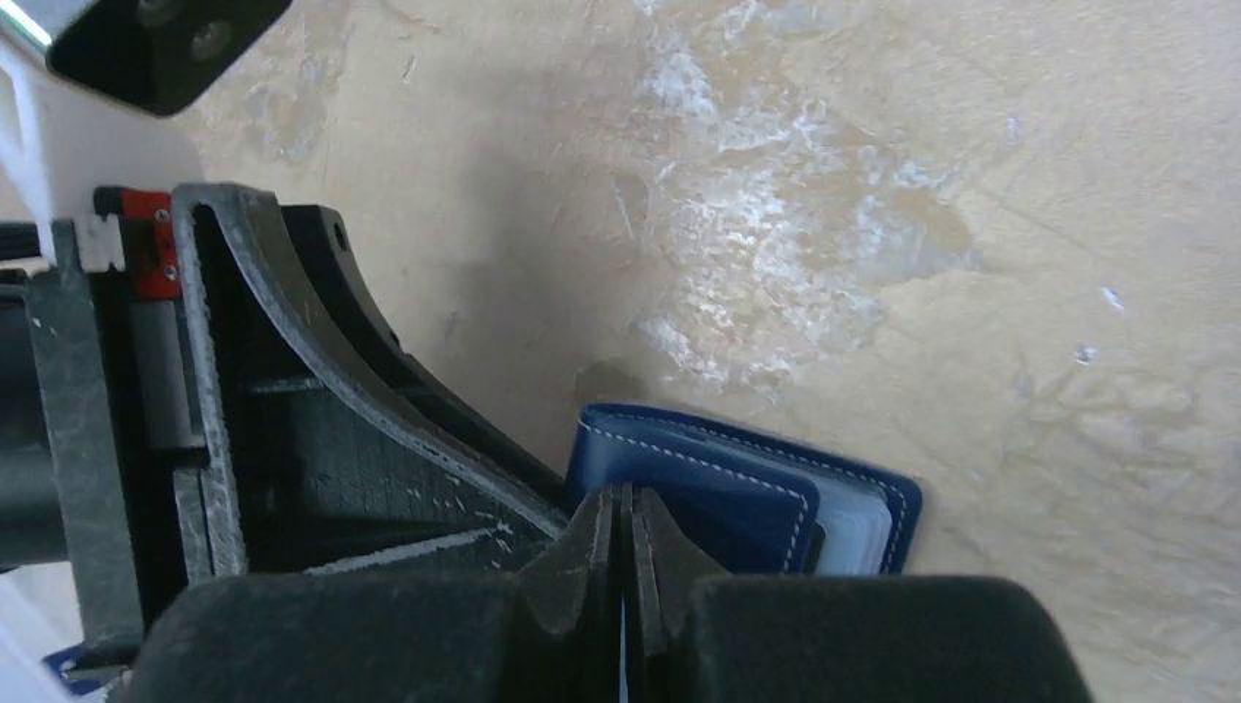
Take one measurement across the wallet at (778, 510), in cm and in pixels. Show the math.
Real size ≈ 8.4 cm
Edge pixels: (573, 454), (909, 547)
Size in pixels = √((909 - 573)² + (547 - 454)²) = 349 px
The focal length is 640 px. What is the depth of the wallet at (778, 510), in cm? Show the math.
Distance from the camera = focal length × real size / size in pixels = 640 × 8.4 / 349 = 15.4 cm
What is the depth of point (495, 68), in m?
0.208
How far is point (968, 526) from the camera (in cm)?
15.1
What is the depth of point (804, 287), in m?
0.166
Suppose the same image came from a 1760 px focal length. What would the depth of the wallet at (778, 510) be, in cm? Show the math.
Distance from the camera = focal length × real size / size in pixels = 1760 × 8.4 / 349 = 42.4 cm
